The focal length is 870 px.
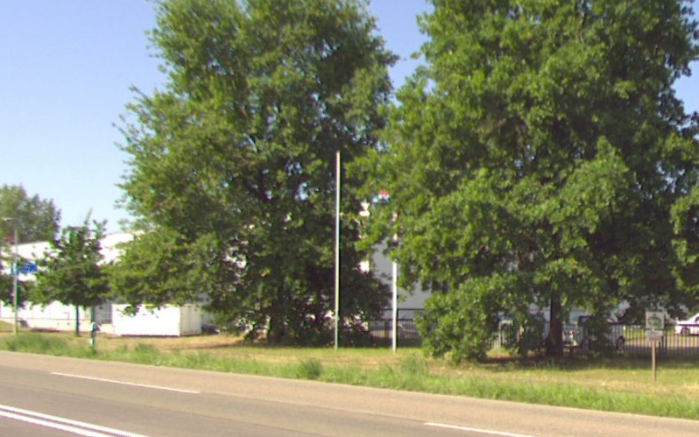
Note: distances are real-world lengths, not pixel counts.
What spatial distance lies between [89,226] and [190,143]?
902 inches

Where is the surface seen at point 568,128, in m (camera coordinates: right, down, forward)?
(6.27, -2.54, 24.60)

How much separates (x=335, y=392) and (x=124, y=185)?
2503 centimetres

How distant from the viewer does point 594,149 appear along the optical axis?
24002mm

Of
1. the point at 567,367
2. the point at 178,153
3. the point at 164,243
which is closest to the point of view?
the point at 567,367

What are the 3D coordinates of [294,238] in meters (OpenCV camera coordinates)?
(-1.91, 0.73, 33.49)

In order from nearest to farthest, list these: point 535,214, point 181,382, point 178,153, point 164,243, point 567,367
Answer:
1. point 181,382
2. point 535,214
3. point 567,367
4. point 178,153
5. point 164,243

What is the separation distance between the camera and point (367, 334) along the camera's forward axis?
3505 cm

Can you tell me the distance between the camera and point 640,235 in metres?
22.6

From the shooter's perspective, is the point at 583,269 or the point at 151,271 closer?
the point at 583,269

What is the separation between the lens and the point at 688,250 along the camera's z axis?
22.3 metres

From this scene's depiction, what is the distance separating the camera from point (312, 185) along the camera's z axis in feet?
133

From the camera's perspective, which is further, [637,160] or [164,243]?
[164,243]

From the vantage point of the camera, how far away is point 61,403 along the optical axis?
13.6m

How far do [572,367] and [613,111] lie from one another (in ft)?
22.7

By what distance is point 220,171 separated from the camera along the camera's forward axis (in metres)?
32.2

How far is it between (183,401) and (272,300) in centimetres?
1919

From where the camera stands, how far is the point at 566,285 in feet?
69.9

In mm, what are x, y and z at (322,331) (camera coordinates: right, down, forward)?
(-1108, 4806, 39102)

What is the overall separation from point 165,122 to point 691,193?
21596mm

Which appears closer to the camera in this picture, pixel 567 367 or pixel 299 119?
pixel 567 367

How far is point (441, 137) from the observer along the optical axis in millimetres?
23531

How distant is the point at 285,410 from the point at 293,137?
21.3 meters
